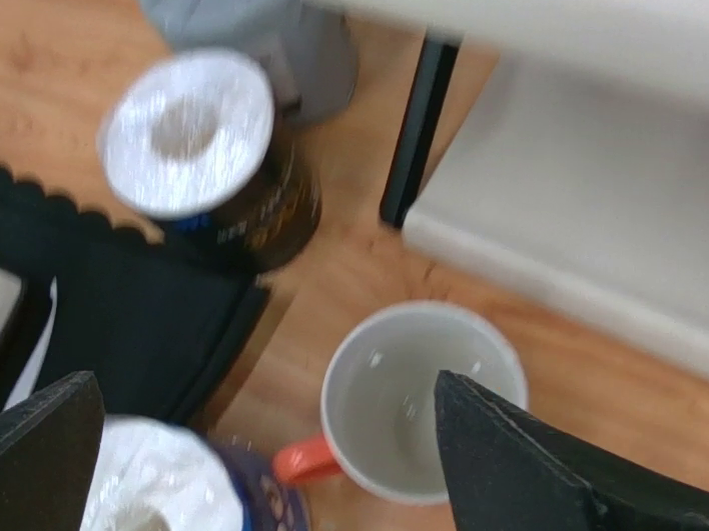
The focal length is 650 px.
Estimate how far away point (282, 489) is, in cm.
33.3
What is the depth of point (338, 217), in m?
0.415
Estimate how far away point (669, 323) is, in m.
0.309
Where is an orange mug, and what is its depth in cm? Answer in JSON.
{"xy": [418, 401], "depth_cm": 34.2}
